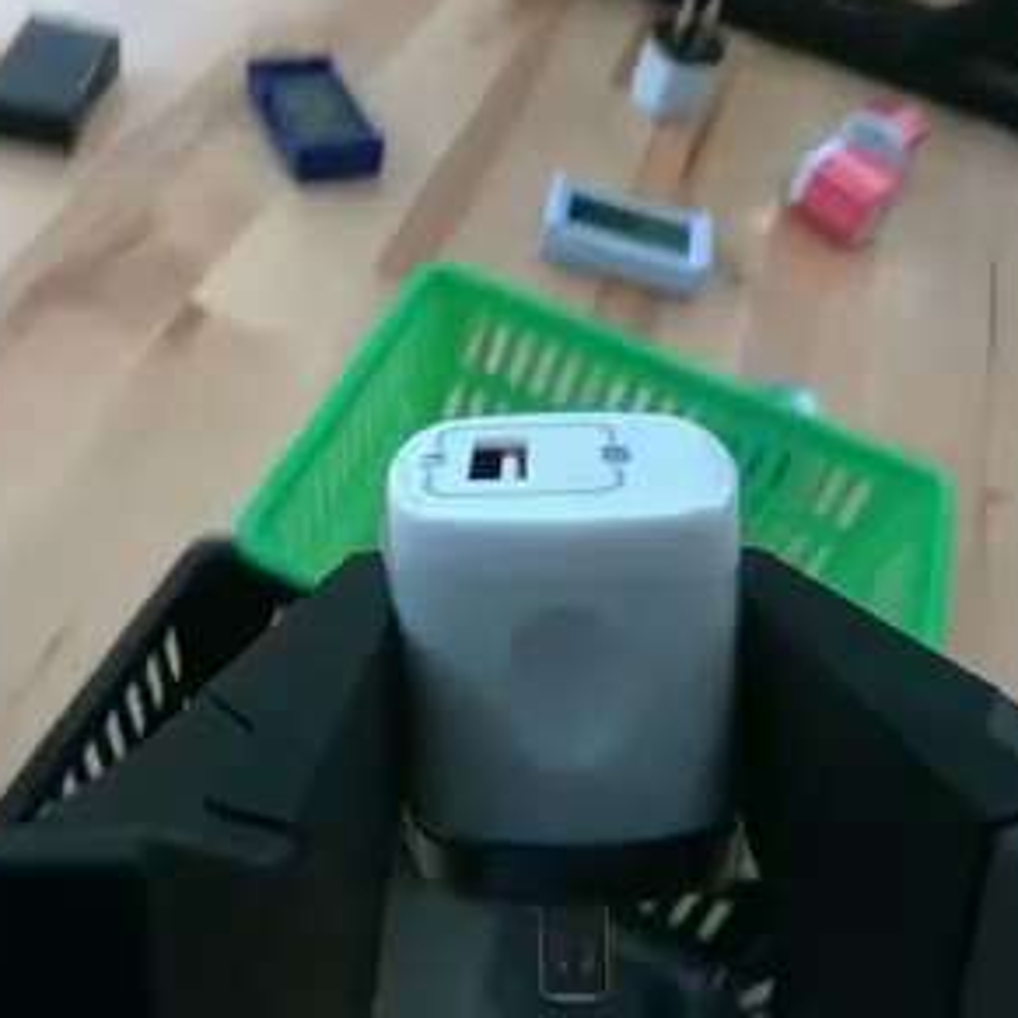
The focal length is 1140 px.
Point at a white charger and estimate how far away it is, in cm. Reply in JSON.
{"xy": [557, 582], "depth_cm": 8.3}
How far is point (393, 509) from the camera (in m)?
0.088
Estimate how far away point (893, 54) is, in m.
0.557
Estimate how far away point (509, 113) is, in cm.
47.5
